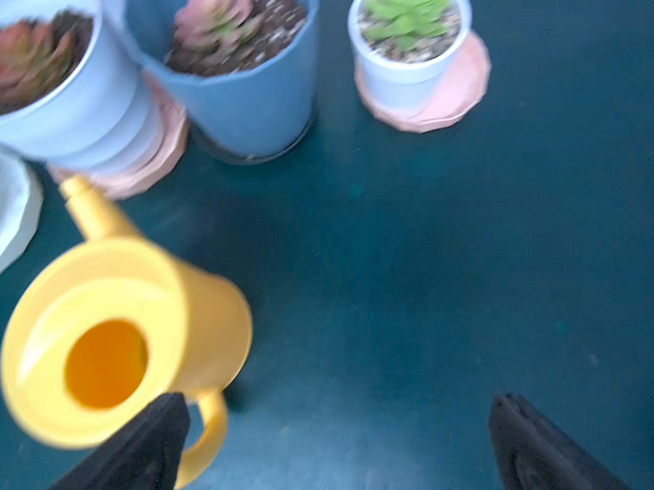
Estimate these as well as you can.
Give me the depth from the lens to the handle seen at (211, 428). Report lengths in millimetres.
Approximately 214mm

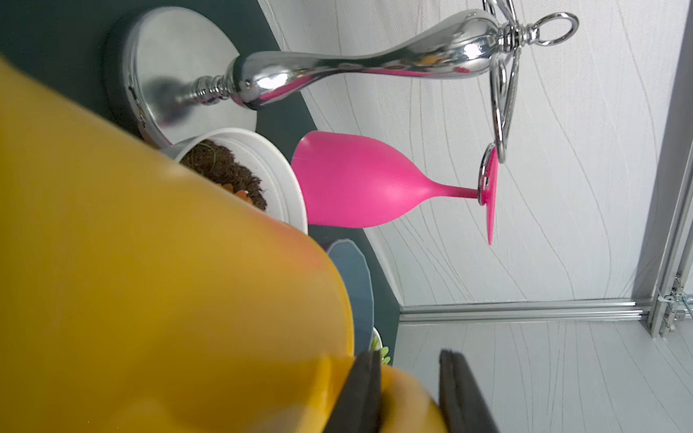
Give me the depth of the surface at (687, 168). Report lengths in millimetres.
Approximately 431mm

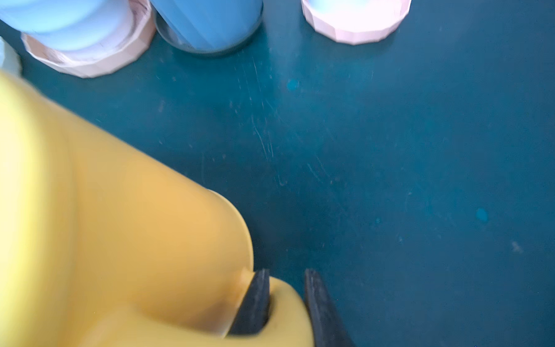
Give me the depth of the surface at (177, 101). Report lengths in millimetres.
Approximately 225mm

